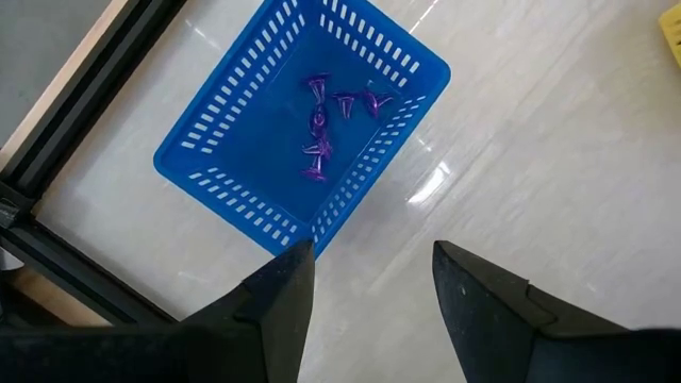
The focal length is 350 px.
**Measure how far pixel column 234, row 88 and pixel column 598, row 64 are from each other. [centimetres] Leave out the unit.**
26.9

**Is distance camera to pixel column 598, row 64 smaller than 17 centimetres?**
Nope

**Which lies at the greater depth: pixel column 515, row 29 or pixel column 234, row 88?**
pixel column 515, row 29

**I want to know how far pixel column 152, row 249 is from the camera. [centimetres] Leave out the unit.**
26.2

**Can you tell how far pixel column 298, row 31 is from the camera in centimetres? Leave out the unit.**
24.0

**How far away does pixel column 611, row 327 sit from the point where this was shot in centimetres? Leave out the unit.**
5.7

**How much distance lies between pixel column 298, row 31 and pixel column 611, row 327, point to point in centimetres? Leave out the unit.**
24.1

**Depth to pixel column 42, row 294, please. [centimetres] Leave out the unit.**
25.9

